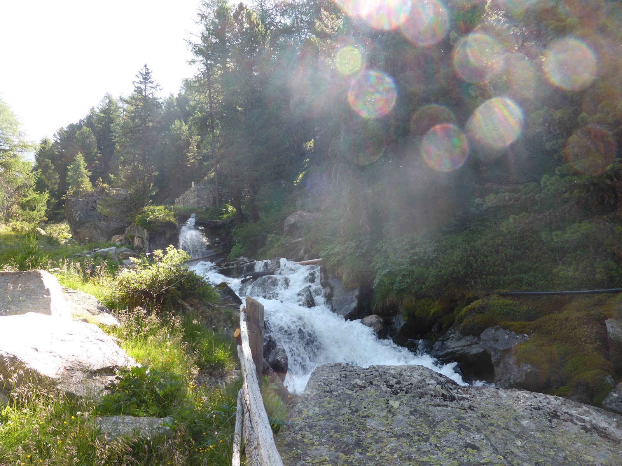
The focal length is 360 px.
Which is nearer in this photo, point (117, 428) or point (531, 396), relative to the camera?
point (117, 428)

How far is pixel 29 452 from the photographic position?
259 cm

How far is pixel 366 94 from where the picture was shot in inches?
443

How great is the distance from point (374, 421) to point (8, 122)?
2277 centimetres

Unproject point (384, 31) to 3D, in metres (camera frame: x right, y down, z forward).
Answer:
(2.29, -6.29, 11.10)

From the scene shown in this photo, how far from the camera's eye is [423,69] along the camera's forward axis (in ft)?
35.7

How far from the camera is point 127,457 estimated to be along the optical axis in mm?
2680

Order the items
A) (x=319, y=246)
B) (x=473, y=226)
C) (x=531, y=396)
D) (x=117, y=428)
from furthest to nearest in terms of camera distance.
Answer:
(x=319, y=246)
(x=473, y=226)
(x=531, y=396)
(x=117, y=428)

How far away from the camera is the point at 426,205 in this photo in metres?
10.9

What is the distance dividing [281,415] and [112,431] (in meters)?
1.84

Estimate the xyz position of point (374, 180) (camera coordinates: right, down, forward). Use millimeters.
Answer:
(2093, -1724, 11633)

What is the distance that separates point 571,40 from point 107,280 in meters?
10.0

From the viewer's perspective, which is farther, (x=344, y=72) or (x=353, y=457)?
(x=344, y=72)

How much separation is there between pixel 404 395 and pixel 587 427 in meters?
1.97

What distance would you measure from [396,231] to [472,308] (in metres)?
4.50

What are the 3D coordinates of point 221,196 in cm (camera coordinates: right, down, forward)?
(-703, -287, 2778)

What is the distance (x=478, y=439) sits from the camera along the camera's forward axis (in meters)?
3.65

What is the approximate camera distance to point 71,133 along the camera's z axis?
4856 cm

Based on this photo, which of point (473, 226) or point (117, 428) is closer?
point (117, 428)

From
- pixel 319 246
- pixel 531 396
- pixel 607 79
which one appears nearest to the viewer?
pixel 531 396

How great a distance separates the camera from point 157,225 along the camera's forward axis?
21.5 metres

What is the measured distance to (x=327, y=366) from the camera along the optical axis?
5840mm

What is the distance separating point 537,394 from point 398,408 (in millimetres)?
1984
